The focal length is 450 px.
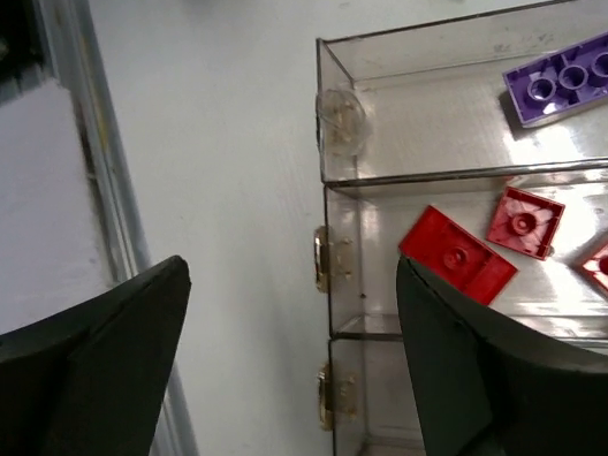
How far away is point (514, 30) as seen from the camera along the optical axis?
9.06 inches

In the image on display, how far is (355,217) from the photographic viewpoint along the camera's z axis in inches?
11.19

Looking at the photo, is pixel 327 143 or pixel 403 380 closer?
pixel 327 143

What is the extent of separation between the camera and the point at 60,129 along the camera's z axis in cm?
38.7

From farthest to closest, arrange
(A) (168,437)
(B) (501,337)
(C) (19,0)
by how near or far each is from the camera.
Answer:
(C) (19,0)
(A) (168,437)
(B) (501,337)

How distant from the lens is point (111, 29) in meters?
0.374

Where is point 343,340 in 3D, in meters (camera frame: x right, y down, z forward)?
(0.022, 0.061, 0.247)

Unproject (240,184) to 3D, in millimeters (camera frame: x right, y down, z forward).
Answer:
(-46, -31, 327)

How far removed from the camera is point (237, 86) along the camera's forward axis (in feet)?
1.081

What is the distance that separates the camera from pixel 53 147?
0.389 meters

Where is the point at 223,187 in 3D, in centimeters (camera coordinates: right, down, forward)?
(-5.9, -3.0, 33.2)

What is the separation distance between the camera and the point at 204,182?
13.30 inches

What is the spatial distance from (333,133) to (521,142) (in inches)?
4.42

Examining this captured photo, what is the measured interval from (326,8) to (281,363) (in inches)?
9.70

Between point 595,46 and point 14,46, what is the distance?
45.4 centimetres

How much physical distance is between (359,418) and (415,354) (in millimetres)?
171

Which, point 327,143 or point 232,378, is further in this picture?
point 232,378

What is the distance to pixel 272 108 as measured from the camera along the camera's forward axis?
31.9cm

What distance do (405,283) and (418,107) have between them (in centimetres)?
17.5

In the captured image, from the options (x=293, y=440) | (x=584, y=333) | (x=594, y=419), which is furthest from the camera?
(x=293, y=440)

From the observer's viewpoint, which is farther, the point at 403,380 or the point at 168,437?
the point at 168,437

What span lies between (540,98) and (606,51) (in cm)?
3.8

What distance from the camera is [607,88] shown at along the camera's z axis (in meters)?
0.233
